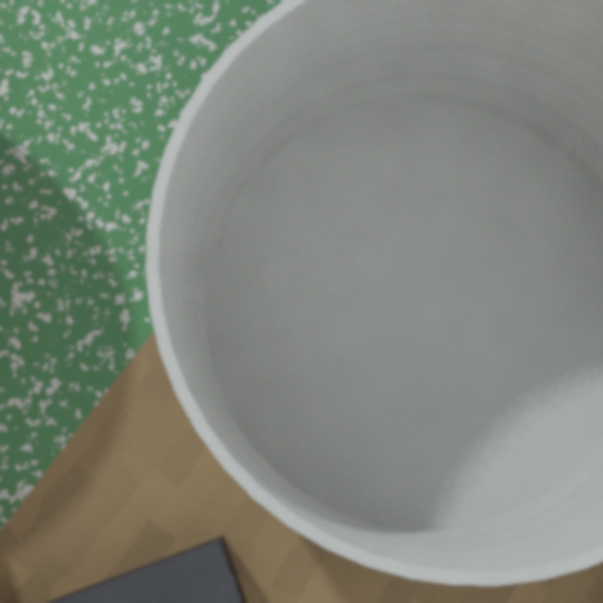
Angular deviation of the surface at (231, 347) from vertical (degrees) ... 90
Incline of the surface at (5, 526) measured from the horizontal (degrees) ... 4
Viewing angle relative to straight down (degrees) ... 9
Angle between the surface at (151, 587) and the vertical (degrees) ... 90
